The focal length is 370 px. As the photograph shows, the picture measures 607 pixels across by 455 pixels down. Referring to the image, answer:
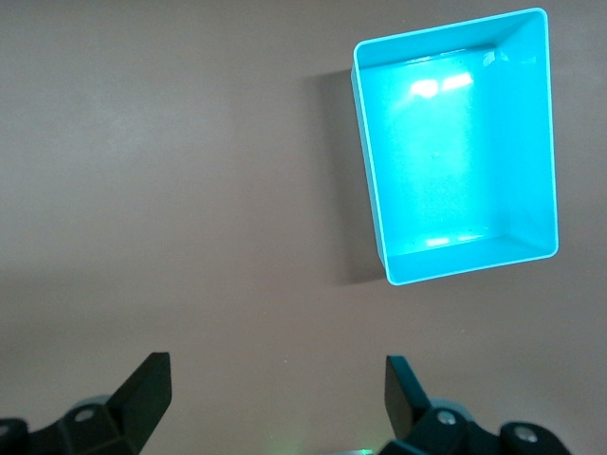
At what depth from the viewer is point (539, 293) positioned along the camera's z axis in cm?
63.0

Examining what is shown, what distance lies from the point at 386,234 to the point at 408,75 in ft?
0.818

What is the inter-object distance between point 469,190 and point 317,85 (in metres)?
0.295

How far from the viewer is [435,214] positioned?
599mm

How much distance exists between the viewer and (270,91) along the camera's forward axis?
558 mm

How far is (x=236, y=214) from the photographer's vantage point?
1.948ft

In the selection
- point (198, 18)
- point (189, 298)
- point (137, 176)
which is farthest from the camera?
point (189, 298)

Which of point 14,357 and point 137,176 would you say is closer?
point 137,176

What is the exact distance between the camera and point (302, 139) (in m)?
0.573

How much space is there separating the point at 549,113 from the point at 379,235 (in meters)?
0.271

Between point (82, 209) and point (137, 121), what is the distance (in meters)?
0.168

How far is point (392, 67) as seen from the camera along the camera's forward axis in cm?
55.3

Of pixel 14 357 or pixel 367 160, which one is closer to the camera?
pixel 367 160

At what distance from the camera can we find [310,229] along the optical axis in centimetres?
60.1

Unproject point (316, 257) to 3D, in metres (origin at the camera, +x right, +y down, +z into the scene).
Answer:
(0.017, 0.047, 0.610)

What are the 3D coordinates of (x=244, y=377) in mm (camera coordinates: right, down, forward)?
(-110, 265, 650)

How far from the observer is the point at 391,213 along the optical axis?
23.53 inches

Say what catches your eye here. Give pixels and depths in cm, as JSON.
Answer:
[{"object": "turquoise bin", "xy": [455, 161], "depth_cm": 58.3}]
